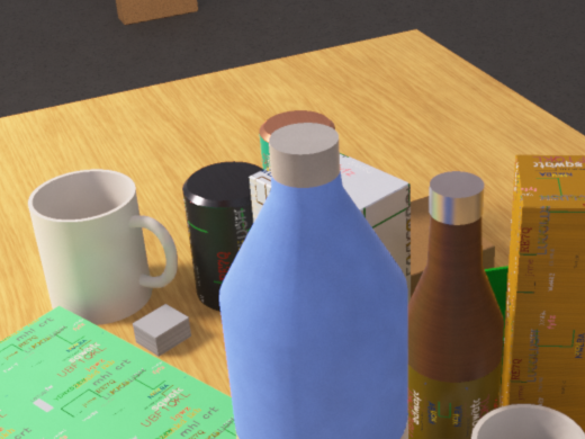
- Is the distance from the camera to the bottle located at (452, 336) smaller than the distance from the camera to the block located at (162, 330)?
= yes
- What's the distance from my viewpoint to the mug located at (97, 248) in cm? Digits only.
= 81.5
- Estimate depth: the box located at (572, 289). [cm] Digits only.
= 59.5
- In terms of distance from the camera, does the spot at pixel (360, 236) exceed the spot at pixel (534, 91)?
= no
- What's farther from the viewpoint: the spot at pixel (309, 317) or the spot at pixel (165, 369)?
= spot at pixel (165, 369)
- What distance is the spot at pixel (158, 408) from the camera at in cm? Digits only.
= 73.2
